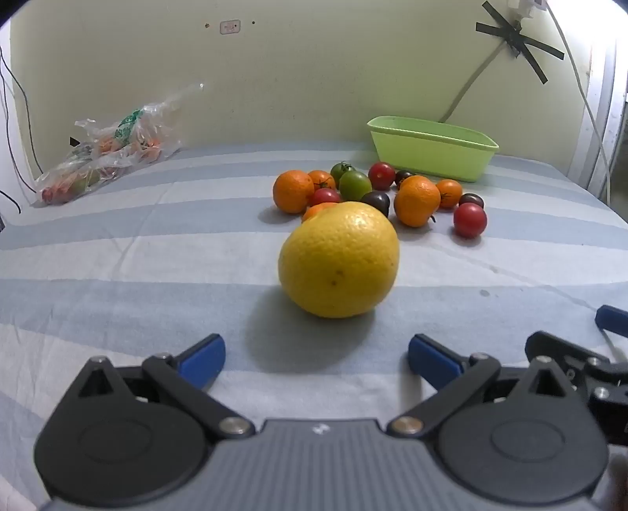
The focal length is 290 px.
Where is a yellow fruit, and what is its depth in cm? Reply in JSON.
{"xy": [338, 261], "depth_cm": 13.2}
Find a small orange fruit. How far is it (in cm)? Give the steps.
Location: (293, 188)
Opposite edges: (282, 210), (302, 171)
Apparent span = √((302 - 282)² + (210 - 171)²) = 44 px
True span ≈ 3.9 cm
Depth = focal length × true span / apparent span = 290 × 3.9 / 44 = 25.7 cm
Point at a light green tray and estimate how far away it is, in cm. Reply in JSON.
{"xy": [413, 144], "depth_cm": 31.8}
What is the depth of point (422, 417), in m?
0.061
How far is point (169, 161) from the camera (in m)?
0.412
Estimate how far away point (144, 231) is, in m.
0.242
